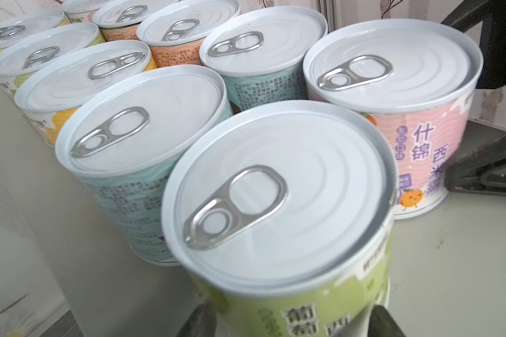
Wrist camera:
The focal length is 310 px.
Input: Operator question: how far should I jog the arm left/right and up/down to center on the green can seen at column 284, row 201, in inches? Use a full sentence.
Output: You point straight at the green can seen at column 284, row 201 after moving 0.0 in to the left and 1.1 in up.
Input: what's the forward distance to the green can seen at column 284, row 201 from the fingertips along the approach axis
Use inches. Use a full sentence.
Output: Along the gripper's pointing direction, the green can seen at column 284, row 201 lies ahead of the fingertips by 0.6 in.
